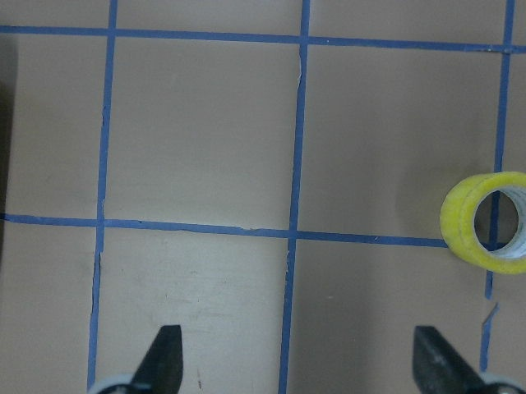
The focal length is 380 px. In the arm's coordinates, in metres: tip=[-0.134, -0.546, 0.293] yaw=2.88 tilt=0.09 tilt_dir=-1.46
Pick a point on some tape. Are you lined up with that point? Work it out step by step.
Tape: at (463, 200)
Where the gripper would land: (284, 241)
Offset right in the picture ≈ 0.192 m
Offset up in the picture ≈ 0.047 m
Picture right, in the arm's axes = (cos(yaw), sin(yaw)) = (cos(2.88), sin(2.88)) = (-0.966, 0.259)
Picture up, in the arm's axes = (-sin(yaw), cos(yaw)) = (-0.259, -0.966)
Move = offset right × picture right + offset up × picture up = 0.192 × (-0.966, 0.259) + 0.047 × (-0.259, -0.966) = (-0.198, 0.004) m
New position = tip + move = (-0.134, -0.546) + (-0.198, 0.004) = (-0.332, -0.542) m
Length of the move = √((-0.198)² + 0.004²) = 0.198 m
Lined up (within 0.02 m)? 0.198 ≥ 0.02, so no
